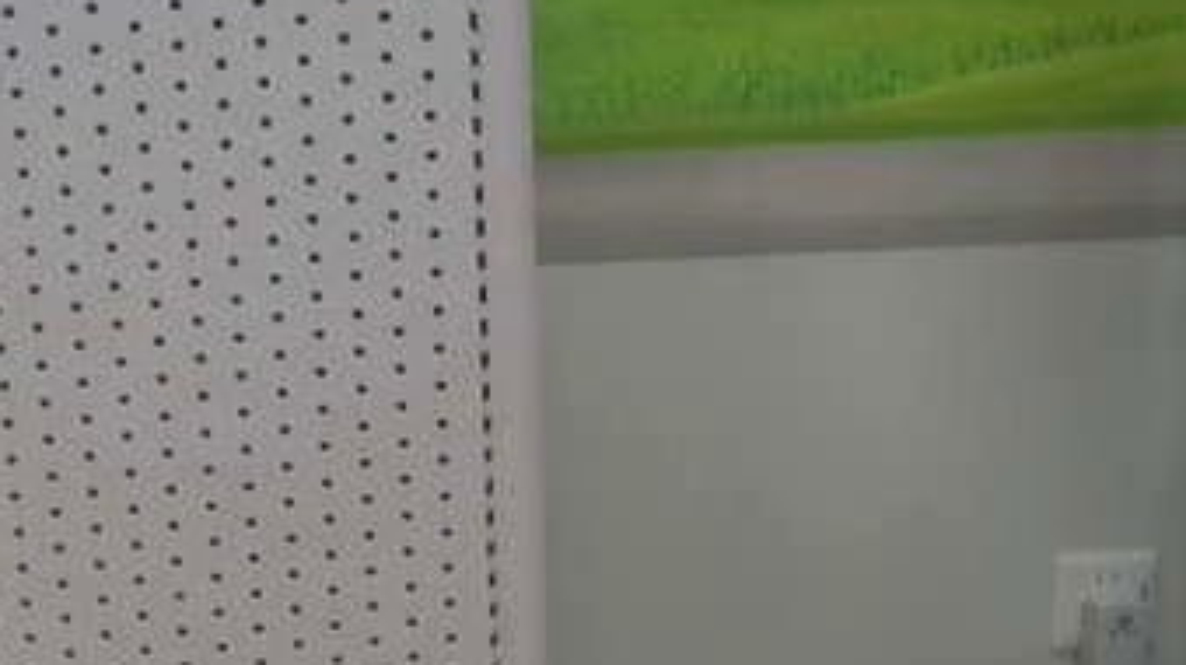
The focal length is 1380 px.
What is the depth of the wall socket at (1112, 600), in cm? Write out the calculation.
Physical size ≈ 8.5 cm
Edge pixels: (1054, 600), (1156, 600)
Apparent size = 1156 - 1054 = 102 px
Depth = focal length × physical size / apparent size = 1380 × 8.5 / 102 = 115.0 cm
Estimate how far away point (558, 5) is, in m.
1.052
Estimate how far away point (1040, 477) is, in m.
1.144
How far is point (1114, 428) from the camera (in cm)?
113.6
